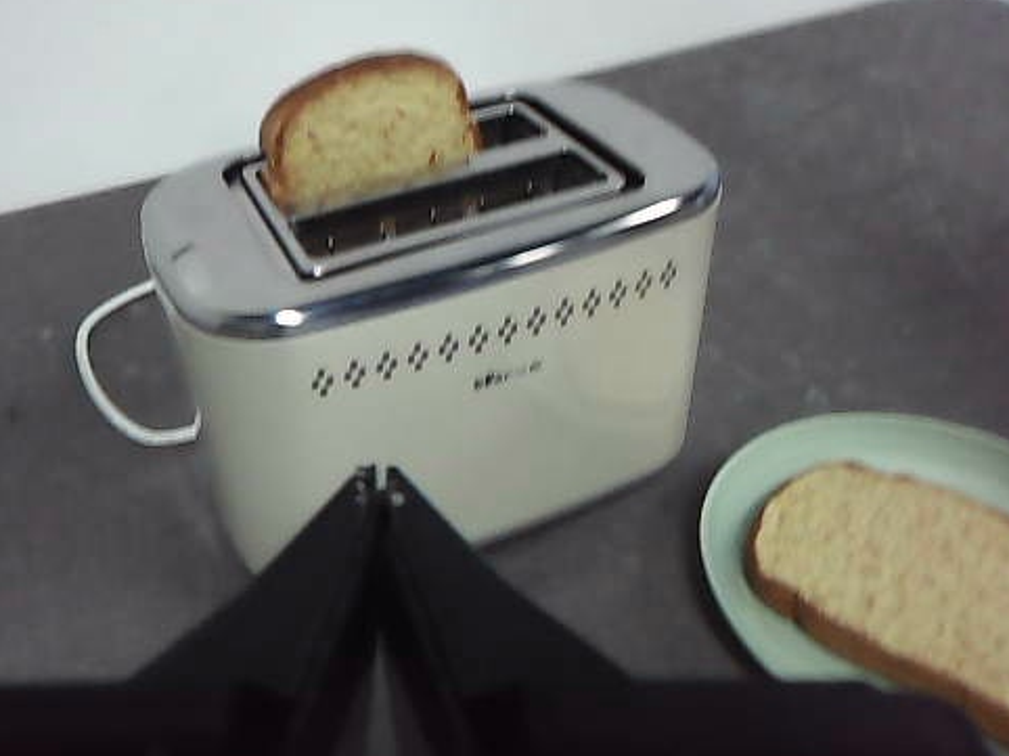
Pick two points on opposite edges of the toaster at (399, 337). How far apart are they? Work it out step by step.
Real size ≈ 23.0 cm
Edge pixels: (191, 386), (707, 266)
Apparent size = sqrt((707 - 191)^2 + (386 - 266)^2) = 530 px
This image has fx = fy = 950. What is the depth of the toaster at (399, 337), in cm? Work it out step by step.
Depth = focal length * real size / apparent size = 950 * 23.0 / 530 = 41.2 cm
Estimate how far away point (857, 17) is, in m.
1.01
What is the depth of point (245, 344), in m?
0.36
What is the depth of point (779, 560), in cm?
44.0
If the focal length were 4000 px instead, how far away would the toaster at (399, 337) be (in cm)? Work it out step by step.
Depth = focal length * real size / apparent size = 4000 * 23.0 / 530 = 173.6 cm
